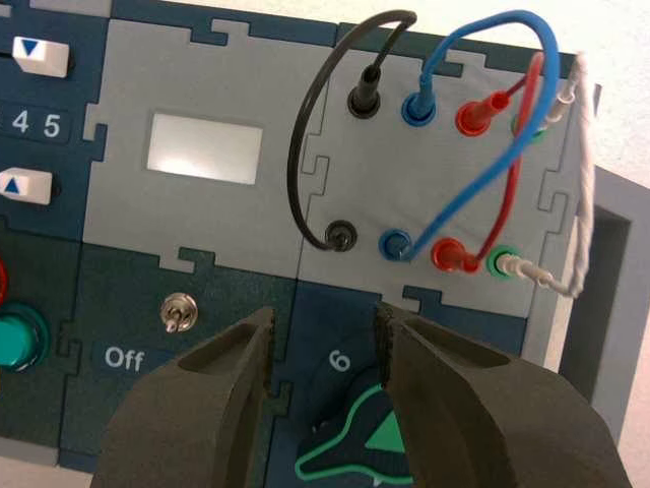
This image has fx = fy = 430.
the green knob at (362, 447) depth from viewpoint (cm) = 16.8
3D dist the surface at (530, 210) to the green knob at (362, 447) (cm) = 11.6
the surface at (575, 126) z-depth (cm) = 17.8
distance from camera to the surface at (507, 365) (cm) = 9.2
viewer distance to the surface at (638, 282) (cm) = 18.2
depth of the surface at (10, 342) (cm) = 18.1
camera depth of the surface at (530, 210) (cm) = 18.1
